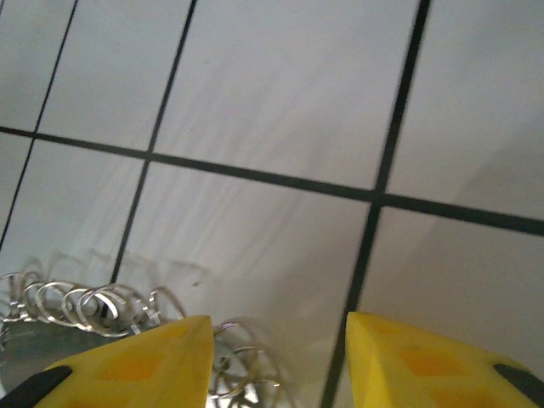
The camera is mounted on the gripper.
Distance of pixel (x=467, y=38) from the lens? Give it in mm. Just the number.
94
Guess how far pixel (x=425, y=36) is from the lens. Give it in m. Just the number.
0.10
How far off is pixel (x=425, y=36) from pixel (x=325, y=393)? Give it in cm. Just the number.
11
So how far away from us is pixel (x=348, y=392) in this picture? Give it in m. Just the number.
0.09
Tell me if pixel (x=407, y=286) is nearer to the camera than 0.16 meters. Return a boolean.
true
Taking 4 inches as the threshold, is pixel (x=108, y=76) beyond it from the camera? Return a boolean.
true
